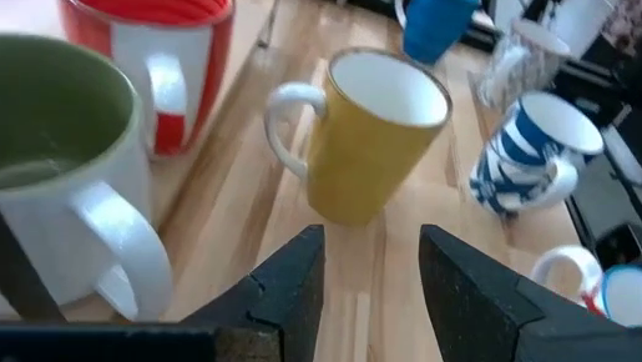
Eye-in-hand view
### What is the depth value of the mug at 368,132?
10.3 inches

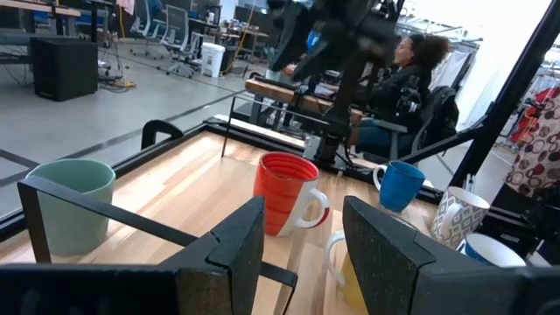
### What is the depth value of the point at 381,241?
2.9 inches

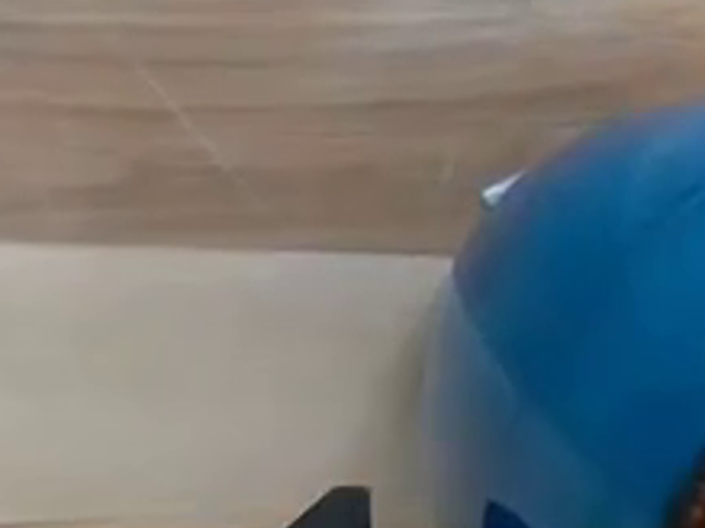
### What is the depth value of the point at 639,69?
6.4 inches

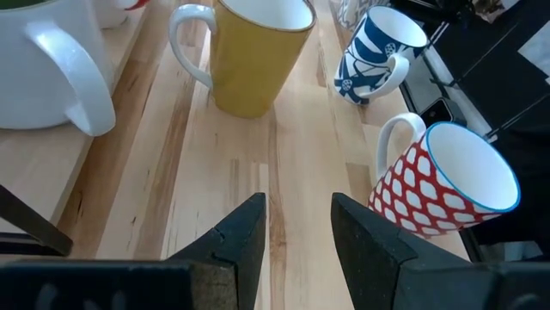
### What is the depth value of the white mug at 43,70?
6.1 inches

